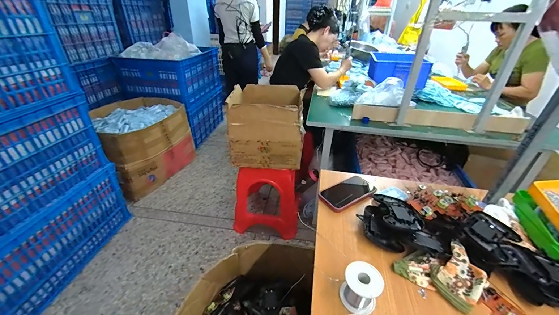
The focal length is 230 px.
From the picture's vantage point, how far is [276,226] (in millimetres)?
1447

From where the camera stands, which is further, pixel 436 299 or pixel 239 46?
pixel 239 46

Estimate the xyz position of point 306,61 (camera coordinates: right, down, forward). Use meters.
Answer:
(0.186, -0.670, 1.644)

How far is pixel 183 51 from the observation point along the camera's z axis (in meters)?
2.125

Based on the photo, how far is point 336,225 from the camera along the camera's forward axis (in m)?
0.584

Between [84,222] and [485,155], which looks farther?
[485,155]

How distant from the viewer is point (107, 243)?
1.375 metres

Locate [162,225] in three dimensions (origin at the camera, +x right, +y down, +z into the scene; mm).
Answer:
(-757, 438, 1523)

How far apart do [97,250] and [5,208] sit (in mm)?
534

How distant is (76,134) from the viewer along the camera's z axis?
1.123 metres

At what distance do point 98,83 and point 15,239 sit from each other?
135.5 cm

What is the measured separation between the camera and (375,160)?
1551 millimetres

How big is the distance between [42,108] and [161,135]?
0.734m

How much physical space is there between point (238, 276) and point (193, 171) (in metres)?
1.326

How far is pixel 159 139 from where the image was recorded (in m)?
1.673

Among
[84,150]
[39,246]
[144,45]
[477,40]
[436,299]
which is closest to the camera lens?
[436,299]

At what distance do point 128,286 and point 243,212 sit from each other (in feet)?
2.212

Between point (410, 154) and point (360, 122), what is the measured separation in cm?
61.0

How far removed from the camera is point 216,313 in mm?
706

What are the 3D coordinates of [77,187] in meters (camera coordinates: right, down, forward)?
(-0.993, 0.145, 1.152)

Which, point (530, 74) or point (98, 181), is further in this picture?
point (530, 74)

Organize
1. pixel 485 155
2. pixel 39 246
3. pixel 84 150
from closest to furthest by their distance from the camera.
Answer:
1. pixel 39 246
2. pixel 84 150
3. pixel 485 155

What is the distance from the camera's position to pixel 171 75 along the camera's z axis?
1.944 meters
